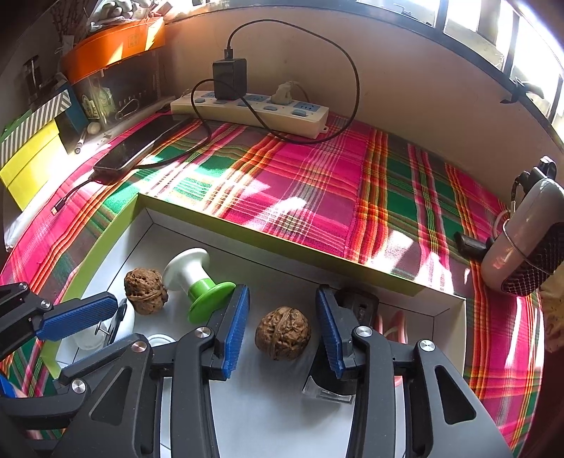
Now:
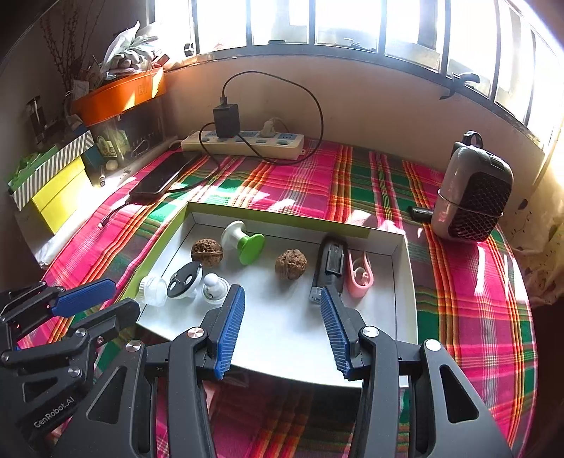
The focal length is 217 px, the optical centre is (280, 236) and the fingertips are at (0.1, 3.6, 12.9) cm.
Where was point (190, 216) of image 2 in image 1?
[145, 214]
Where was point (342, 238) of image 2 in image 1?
[371, 290]
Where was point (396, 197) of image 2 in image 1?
[442, 216]
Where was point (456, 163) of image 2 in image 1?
[536, 202]
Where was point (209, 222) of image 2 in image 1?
[171, 226]
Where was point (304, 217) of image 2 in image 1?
[315, 245]
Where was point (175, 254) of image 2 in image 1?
[120, 270]
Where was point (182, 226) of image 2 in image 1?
[130, 230]
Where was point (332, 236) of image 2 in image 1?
[357, 286]
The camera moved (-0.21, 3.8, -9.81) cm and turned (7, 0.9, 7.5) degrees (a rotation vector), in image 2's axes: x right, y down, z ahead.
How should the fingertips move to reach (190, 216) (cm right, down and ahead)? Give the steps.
Match in image 1: (145, 214)
Lens distortion: too large to triangulate
Depth by eye ~ 24.2 cm
Right of the camera ~ -10.7 cm
Down from the camera ~ -2.4 cm
Offset = (right, down, depth) - fingertips = (-10.7, -2.4, 24.2) - (0.1, 3.6, 12.9) = (-10.8, -6.0, 11.3) cm
Would closing now pinch that exact spot? no
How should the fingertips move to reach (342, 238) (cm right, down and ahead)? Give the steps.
Match in image 1: (371, 290)
Lens distortion: small
With the camera's turn undone = (371, 290) rotated by (-7, -0.9, -7.5) degrees = (378, 306)
Parallax in y = 306 - 238 = 68 px
Pixels from centre = 306 - 236 = 70 px
Depth = (focal length * move down - pixels from centre * move ahead) / parallax = (217 * 3.8 - 70 * (-9.81)) / 68 = (824.6 - (-686.7)) / 68 = 1511.3 / 68 = 22.2 cm
Right of the camera ~ 6.5 cm
Down from the camera ~ 0.3 cm
Offset = (right, down, depth) - fingertips = (6.5, 0.3, 22.2) - (0.1, 3.6, 12.9) = (6.4, -3.3, 9.3) cm
Would closing now pinch that exact spot? no
